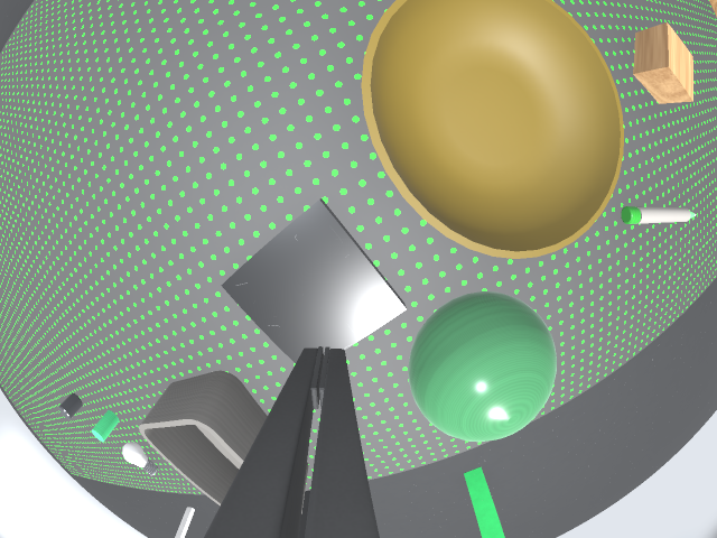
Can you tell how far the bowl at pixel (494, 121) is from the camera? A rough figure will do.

Approximately 4 inches.

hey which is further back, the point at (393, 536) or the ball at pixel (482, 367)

The point at (393, 536) is farther.

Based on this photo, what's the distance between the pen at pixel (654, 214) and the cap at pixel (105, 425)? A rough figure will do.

18 inches

